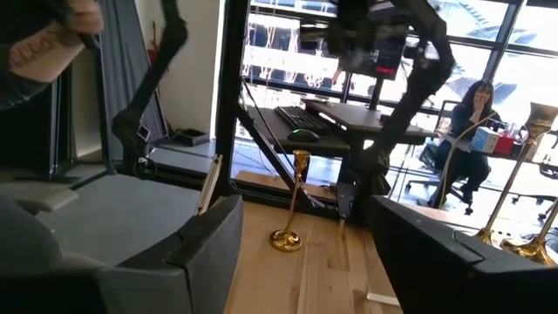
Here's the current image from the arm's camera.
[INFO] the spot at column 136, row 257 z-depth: 6cm
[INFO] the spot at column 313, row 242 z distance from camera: 59cm
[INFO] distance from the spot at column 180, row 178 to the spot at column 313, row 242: 39cm
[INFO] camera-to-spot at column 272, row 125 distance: 123cm
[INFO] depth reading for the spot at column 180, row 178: 74cm
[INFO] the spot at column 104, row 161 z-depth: 273cm
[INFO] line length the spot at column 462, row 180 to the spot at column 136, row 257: 316cm
